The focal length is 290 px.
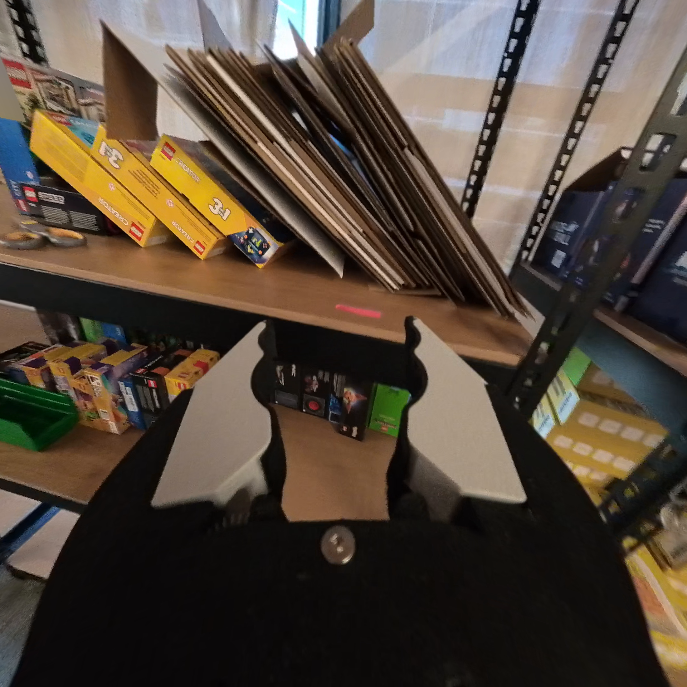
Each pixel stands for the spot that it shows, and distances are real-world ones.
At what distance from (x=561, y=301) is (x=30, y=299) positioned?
0.582 metres

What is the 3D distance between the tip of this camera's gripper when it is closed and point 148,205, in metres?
0.404

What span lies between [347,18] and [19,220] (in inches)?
23.01

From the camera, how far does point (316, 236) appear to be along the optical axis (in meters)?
0.397

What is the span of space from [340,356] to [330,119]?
0.257m

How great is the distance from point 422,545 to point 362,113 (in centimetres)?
35.1

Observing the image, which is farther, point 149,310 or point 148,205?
point 148,205

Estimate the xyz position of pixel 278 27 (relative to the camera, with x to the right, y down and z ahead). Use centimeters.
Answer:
(-15.8, -77.5, 70.6)

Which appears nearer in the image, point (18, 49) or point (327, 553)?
point (327, 553)

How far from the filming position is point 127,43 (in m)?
0.273

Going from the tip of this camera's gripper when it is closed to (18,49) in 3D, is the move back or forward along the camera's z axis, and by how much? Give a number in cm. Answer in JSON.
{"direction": "forward", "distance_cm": 61.9}

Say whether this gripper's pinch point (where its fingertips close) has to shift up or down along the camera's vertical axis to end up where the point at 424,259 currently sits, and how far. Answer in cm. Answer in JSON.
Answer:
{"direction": "up", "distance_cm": 8.9}

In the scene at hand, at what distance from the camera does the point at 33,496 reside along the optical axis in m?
0.635

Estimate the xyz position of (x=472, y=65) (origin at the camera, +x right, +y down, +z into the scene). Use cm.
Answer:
(28.4, -61.1, 63.4)

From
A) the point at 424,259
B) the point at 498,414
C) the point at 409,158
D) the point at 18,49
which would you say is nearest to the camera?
the point at 498,414

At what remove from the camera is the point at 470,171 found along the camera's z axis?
0.701 meters

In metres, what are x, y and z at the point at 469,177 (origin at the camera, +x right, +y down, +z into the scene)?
(0.309, -0.406, 0.706)

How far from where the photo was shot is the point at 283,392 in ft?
2.895

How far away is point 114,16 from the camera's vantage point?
70.4cm

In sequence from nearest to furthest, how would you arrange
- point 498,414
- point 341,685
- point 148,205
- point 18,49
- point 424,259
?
point 341,685
point 498,414
point 424,259
point 148,205
point 18,49

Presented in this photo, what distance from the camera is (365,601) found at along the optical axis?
44mm

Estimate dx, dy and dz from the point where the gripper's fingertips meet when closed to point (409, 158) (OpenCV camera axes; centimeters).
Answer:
(6.7, -17.1, 13.4)

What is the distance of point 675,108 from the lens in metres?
0.226

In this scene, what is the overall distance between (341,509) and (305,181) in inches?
25.54

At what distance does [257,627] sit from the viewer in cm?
4.1

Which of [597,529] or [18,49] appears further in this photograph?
[18,49]

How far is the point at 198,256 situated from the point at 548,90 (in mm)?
790
